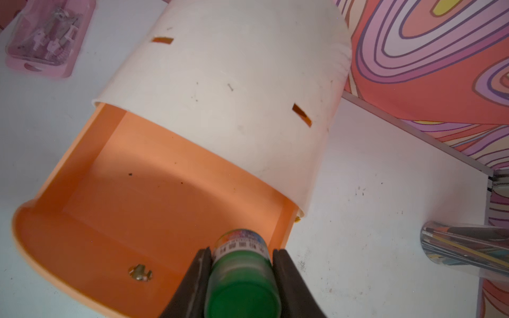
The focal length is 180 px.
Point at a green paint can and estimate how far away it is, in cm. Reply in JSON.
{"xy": [242, 289], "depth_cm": 6.3}
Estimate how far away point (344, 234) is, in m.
0.368
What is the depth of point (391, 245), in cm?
37.7
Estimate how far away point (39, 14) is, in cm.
35.8
